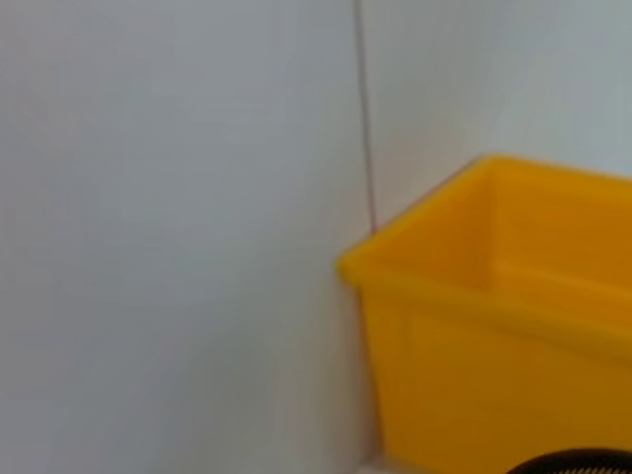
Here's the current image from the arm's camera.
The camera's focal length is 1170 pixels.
Input: the depth at the spot at pixel <72, 83>?
Output: ~39.2 centimeters
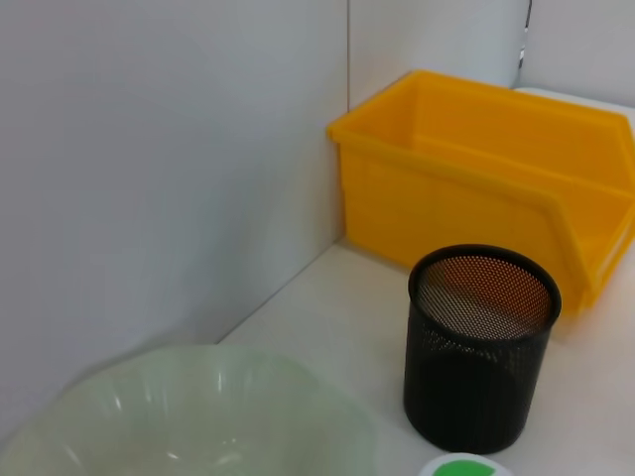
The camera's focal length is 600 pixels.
Input: the depth at the spot at pixel <404, 162>?
Output: ~44.5 centimeters
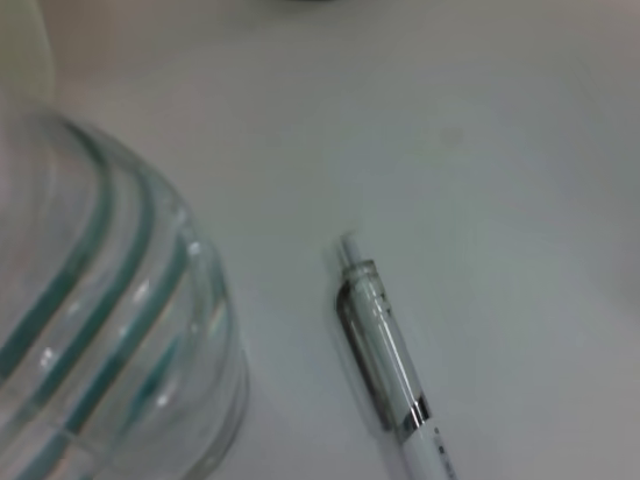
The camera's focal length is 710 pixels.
Input: the depth at the spot at pixel <426, 379>?
Output: ~21.4 centimeters
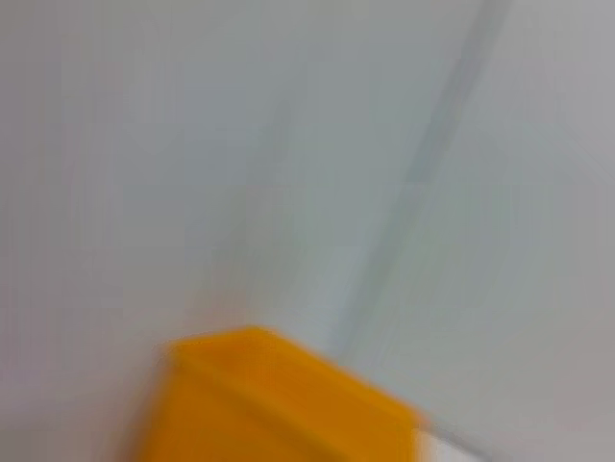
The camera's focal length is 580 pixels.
Input: the depth at the spot at pixel <351, 264>?
Output: ~71.4 centimeters
